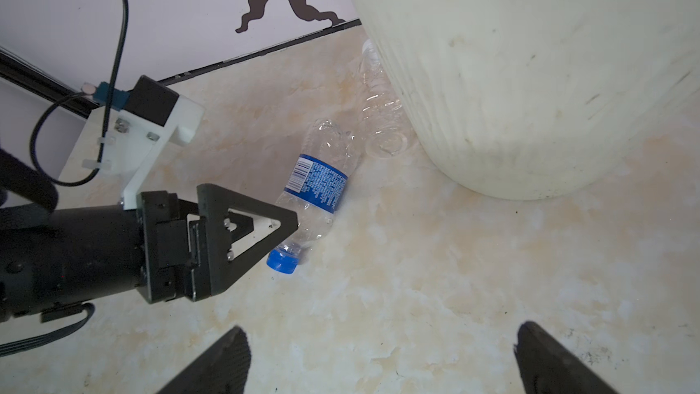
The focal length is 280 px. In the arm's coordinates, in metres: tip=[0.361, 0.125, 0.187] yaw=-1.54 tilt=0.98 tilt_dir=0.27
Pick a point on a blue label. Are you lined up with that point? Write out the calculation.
Blue label: at (317, 181)
Going straight down, the gripper lands at: (445, 334)
Error right in the image: about -0.107 m
Error up in the image: about 0.130 m
Image right, in the arm's axes = (cos(yaw), sin(yaw)) = (cos(-1.54), sin(-1.54)) = (0.031, -1.000)
Image up, in the arm's axes = (-sin(yaw), cos(yaw)) = (1.000, 0.031)
Move = error right * image right + error up * image up = -0.107 * (0.031, -1.000) + 0.130 * (1.000, 0.031) = (0.127, 0.111) m
New position = tip + move = (0.361, 0.125) + (0.127, 0.111) = (0.488, 0.236) m
Distance to move = sqrt(0.127^2 + 0.111^2) = 0.169 m
Lined up (within 0.02 m)? 0.169 >= 0.02, so no
